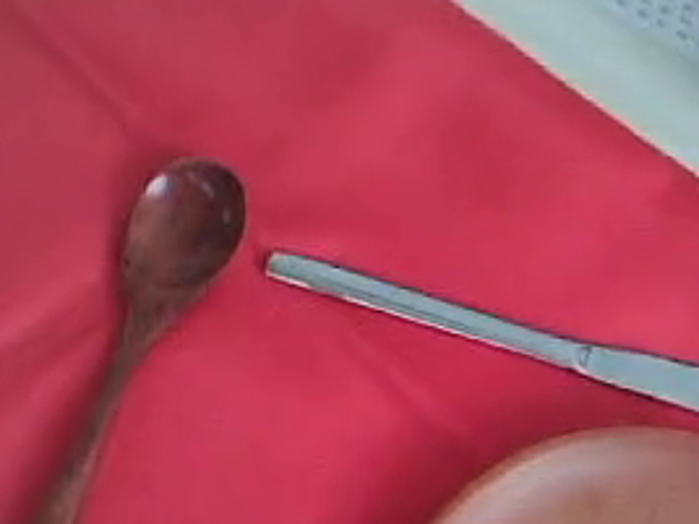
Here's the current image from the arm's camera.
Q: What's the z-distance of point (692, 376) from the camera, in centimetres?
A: 40.1
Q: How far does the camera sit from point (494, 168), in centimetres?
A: 44.8
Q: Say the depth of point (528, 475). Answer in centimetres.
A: 37.8
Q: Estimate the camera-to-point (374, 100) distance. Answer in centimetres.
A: 46.8
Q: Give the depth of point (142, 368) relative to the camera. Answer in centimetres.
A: 42.1
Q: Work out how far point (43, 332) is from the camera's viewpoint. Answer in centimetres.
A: 43.1
